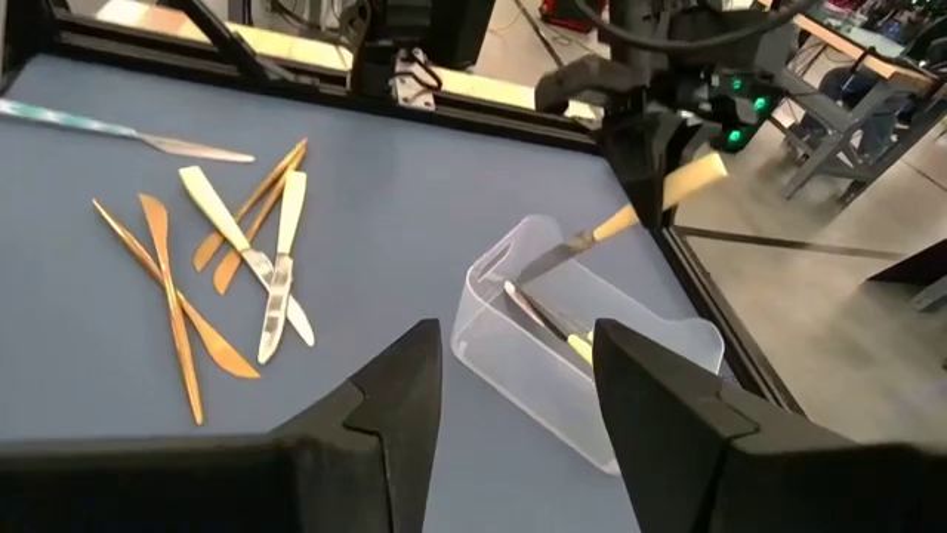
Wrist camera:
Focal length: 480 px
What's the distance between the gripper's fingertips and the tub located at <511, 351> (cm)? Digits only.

25.3

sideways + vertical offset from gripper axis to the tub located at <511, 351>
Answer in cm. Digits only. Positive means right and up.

1.8, -13.1

